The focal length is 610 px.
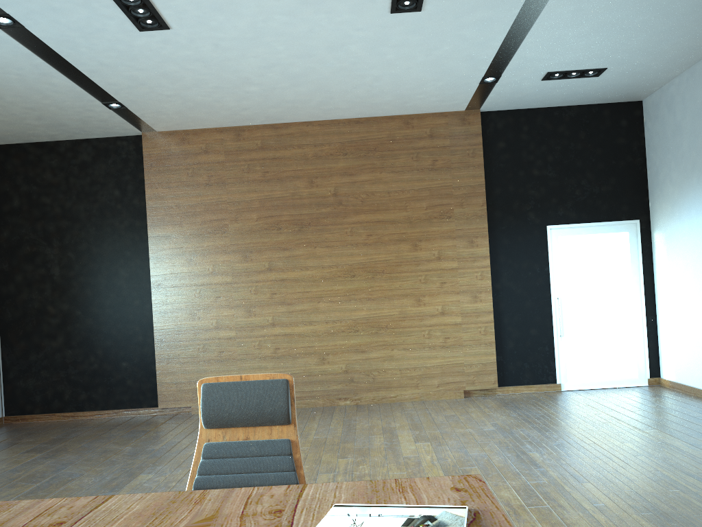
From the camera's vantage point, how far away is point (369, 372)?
7880 millimetres

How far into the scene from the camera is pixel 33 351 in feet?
26.5

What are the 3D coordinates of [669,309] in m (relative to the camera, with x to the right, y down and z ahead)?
(3.97, 0.22, 7.57)

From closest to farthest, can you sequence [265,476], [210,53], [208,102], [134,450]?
[265,476], [210,53], [134,450], [208,102]

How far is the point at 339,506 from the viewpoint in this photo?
1.76 m

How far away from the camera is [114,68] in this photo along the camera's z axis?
5783 millimetres

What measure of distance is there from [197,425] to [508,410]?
3625mm

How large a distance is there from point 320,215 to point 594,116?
12.5ft

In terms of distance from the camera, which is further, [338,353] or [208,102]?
[338,353]

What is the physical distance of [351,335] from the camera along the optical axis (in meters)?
7.89

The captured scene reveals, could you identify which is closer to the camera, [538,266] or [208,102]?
[208,102]

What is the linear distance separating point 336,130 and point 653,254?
14.5 feet

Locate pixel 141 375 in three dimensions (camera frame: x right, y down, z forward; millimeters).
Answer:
(-2773, 1103, 8042)

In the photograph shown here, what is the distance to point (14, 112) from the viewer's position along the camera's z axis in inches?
270

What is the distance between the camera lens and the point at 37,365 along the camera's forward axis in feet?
26.5

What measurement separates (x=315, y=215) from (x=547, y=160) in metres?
3.12

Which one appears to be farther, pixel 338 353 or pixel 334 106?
pixel 338 353

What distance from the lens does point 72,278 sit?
8065 mm

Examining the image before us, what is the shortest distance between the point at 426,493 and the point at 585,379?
6.73m

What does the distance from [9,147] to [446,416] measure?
6649 mm

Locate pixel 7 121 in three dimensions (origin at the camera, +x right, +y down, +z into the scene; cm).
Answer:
(-406, -200, 717)

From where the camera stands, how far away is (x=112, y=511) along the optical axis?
6.15 ft

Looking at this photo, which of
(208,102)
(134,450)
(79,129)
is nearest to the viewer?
(134,450)
